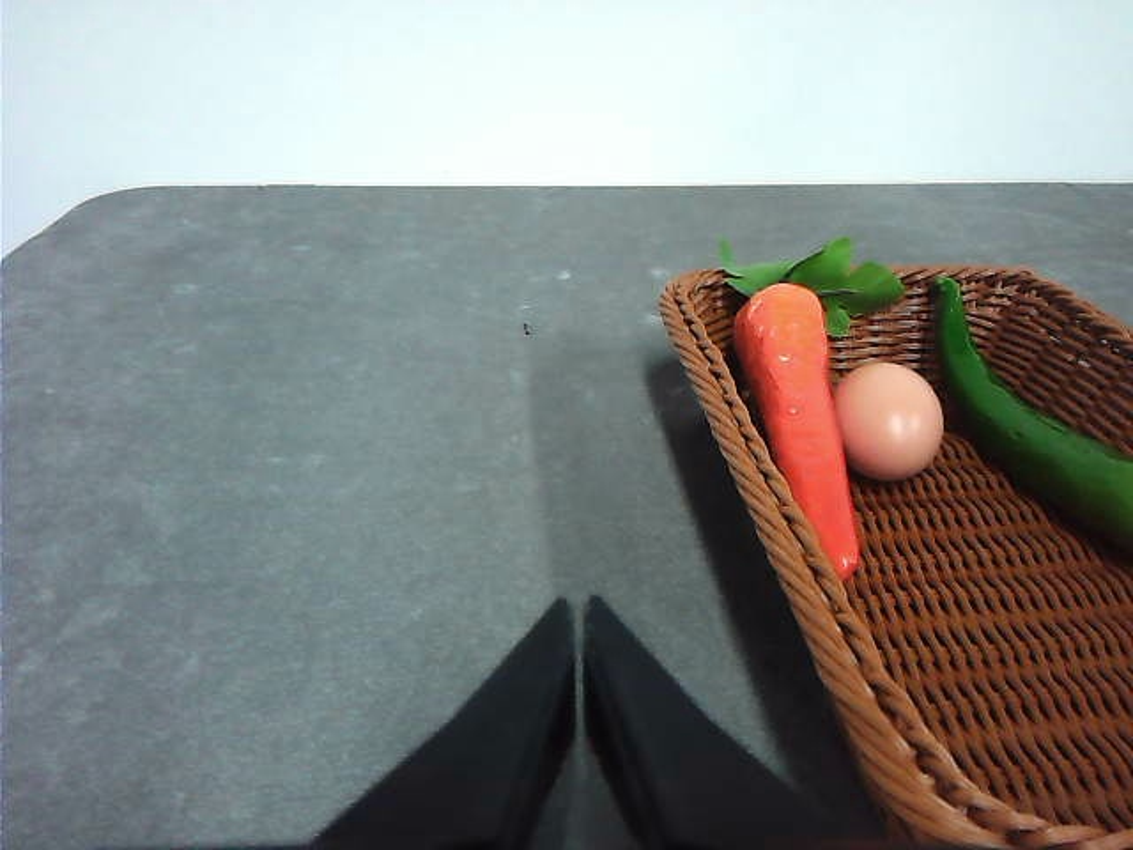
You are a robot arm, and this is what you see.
The breadth of the pinkish egg is about 41 millimeters.
Relative to the camera, the carrot sits at a depth of 314 millimeters.
In this image, the depth of the green vegetable is roughly 327 millimeters.
The range from the camera to the pinkish egg is 314 millimeters.
